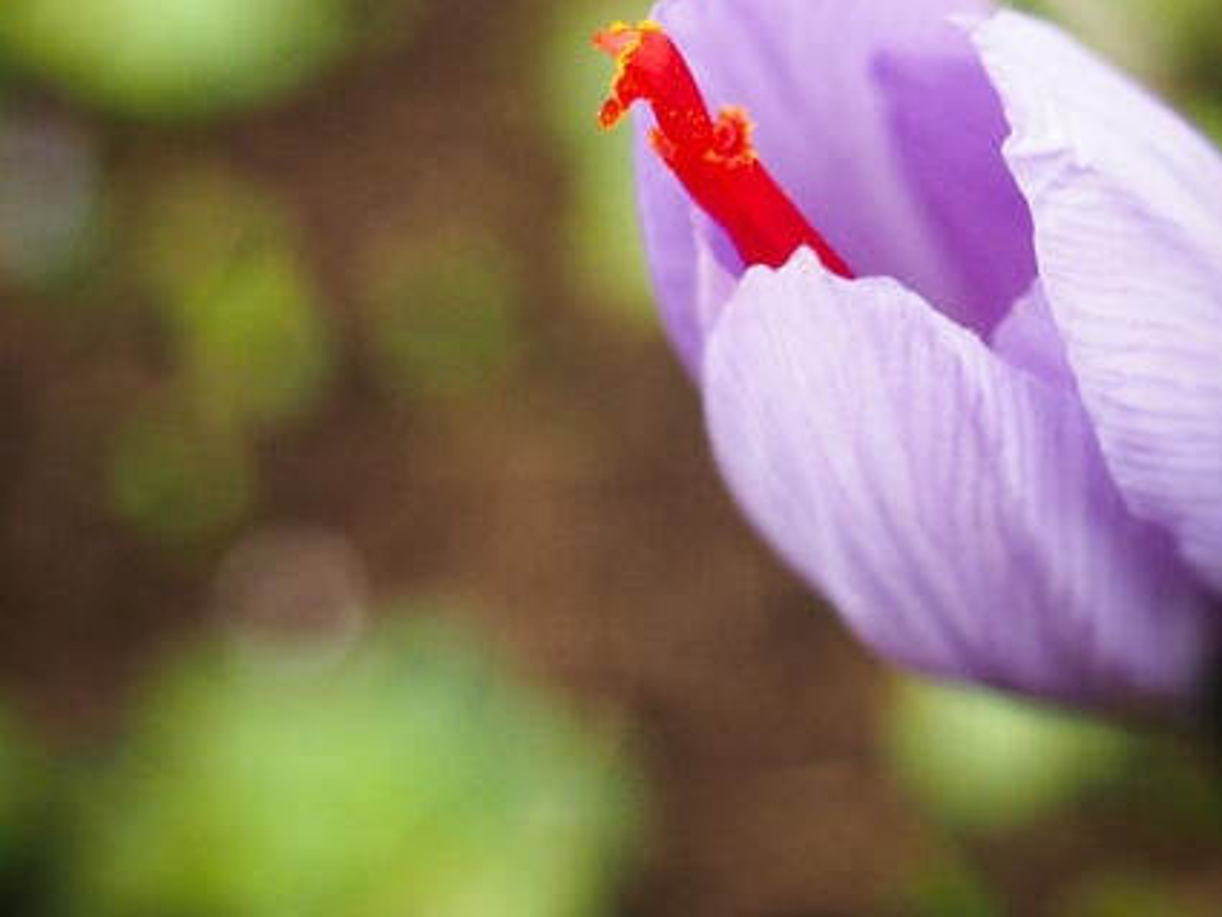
1. I'd like to know the distance between the red stigma located at (x=708, y=148) and the purple crocus flower located at (x=967, y=320). In centimetres, please. Just the number.
1.8
2. I'd like to know the distance between point (x=1042, y=510) and point (x=746, y=27). In centimetres, please. Just the number.
2.4
3. I'd like to know the distance between point (x=1163, y=153) and point (x=1085, y=504). In centimetres, please. Just the number.
1.5
